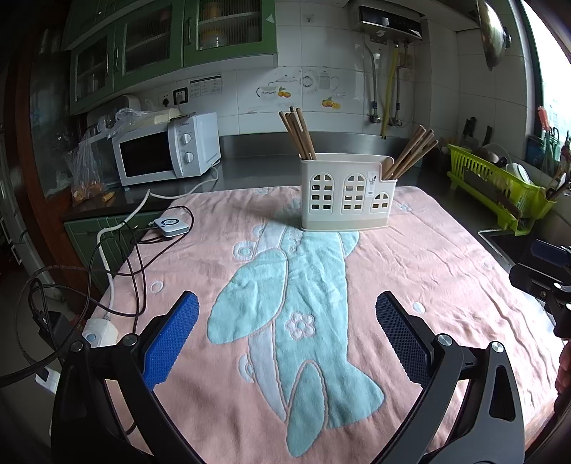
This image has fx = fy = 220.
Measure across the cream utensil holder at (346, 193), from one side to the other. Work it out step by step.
Physical size ≈ 15.5 cm
Opposite edges: (348, 154), (348, 230)
Size in the image = 230 − 154 = 76 px
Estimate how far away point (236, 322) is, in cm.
26.0
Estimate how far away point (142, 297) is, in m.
0.283
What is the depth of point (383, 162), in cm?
42.5
